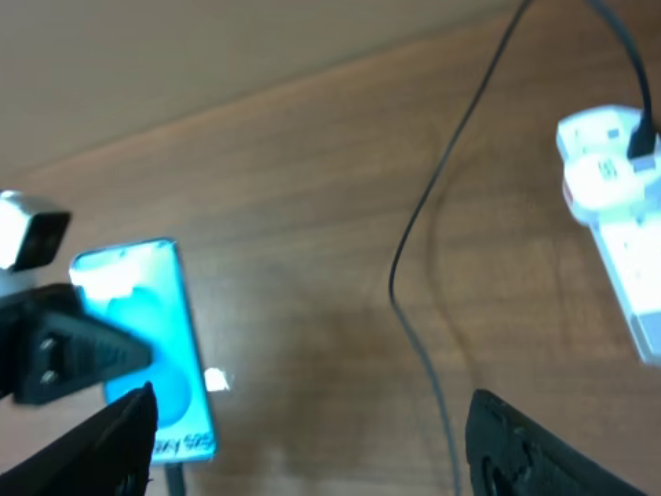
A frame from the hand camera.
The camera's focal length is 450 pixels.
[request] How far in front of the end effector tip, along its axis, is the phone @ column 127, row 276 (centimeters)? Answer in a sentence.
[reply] Measured along the approach axis, the fingertips are short of the phone @ column 127, row 276 by 17.3 cm.
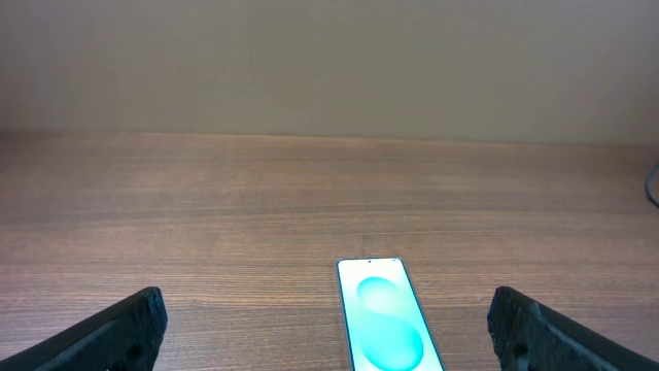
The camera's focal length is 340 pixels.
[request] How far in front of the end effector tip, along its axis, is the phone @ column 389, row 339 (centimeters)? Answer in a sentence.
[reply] Measured along the approach axis, the fingertips are short of the phone @ column 389, row 339 by 11.7 cm.
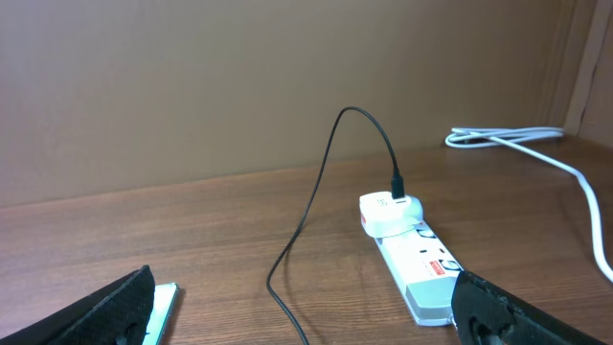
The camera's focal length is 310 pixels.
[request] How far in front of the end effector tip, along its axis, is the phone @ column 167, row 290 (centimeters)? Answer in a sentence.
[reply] Measured along the approach axis, the fingertips are short of the phone @ column 167, row 290 by 19.5 cm.
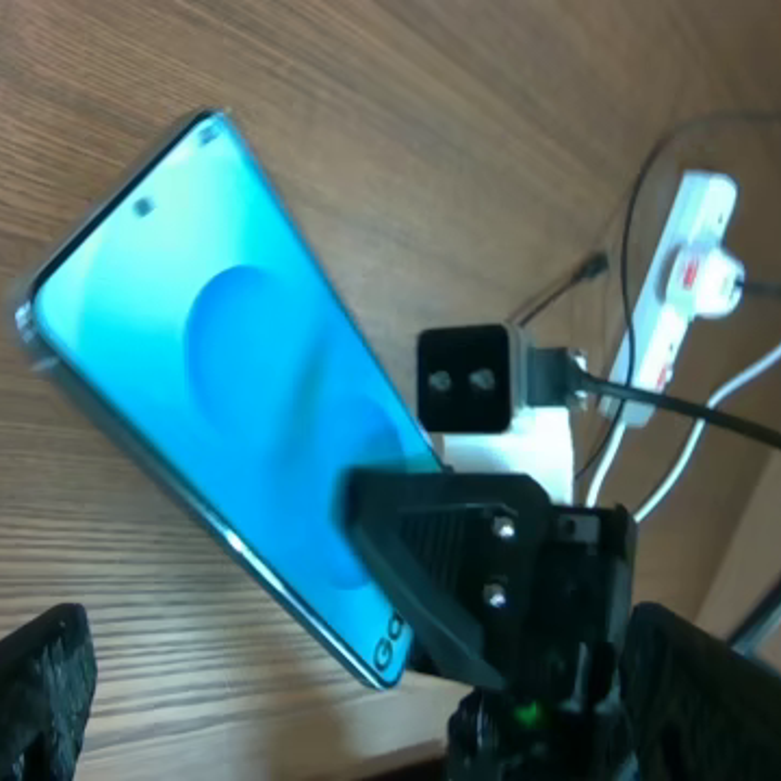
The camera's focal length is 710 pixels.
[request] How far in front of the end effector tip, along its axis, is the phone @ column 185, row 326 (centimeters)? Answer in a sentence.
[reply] Measured along the approach axis, the fingertips are short of the phone @ column 185, row 326 by 6.3 cm.
